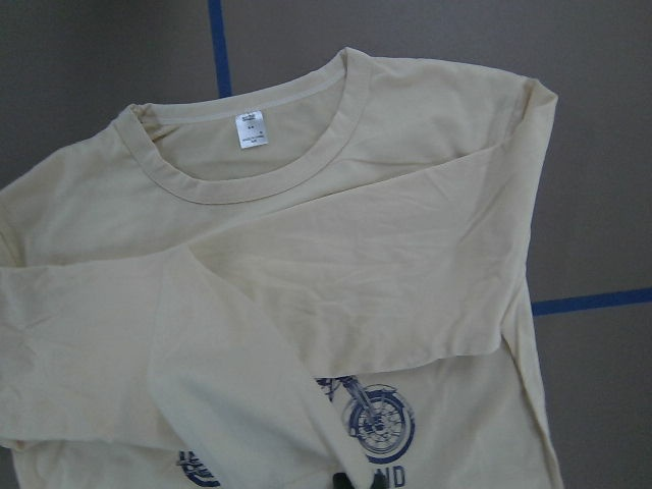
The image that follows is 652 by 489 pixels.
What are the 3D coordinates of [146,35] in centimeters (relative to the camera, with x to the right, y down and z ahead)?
(-14.0, -16.5, 36.8)

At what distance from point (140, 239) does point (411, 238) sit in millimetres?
206

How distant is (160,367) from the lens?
0.887ft

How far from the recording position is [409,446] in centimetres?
34.5

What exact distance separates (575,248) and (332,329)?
0.613 feet

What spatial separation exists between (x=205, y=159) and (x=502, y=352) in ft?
0.87

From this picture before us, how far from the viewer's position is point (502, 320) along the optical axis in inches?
13.60

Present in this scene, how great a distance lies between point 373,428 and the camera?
0.35 m

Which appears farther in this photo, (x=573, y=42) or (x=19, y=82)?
(x=19, y=82)

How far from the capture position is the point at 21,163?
1.218 ft

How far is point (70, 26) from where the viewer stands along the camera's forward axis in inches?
14.65

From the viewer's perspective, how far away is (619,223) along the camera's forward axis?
0.34 meters

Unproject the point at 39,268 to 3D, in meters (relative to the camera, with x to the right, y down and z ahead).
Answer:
(-0.216, 0.016, 0.355)

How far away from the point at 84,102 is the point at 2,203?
102mm

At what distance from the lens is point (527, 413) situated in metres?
0.34

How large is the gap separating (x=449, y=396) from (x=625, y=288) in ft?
0.49

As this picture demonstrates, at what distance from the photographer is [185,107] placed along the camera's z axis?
36.4cm

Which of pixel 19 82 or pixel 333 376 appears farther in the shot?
pixel 19 82

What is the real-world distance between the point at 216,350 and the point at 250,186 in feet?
0.46

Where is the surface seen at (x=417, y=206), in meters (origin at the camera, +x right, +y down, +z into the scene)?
(0.067, -0.031, 0.352)
